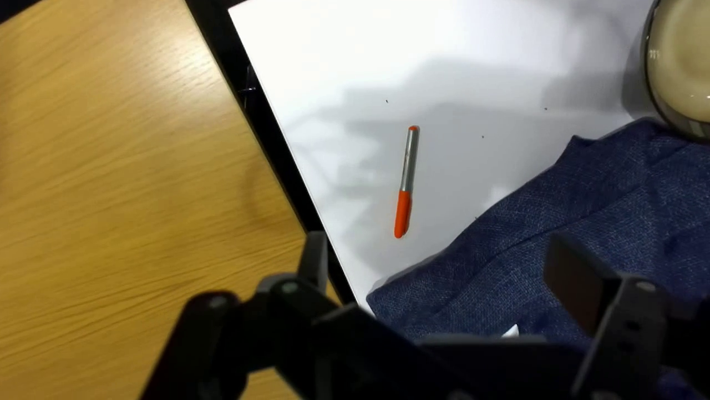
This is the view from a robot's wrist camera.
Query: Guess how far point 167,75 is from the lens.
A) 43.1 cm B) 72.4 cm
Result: A
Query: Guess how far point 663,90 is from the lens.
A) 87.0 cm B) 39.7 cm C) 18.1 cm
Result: B
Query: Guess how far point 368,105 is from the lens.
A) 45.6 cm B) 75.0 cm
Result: A
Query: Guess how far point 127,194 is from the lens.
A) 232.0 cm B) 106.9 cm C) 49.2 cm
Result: C
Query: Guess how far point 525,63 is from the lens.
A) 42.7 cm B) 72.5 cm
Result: A
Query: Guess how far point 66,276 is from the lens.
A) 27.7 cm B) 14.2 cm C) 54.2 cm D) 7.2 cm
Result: C
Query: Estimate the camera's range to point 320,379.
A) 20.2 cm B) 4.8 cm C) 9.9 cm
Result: C
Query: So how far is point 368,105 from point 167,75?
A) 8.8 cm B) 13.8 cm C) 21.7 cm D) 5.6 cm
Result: C
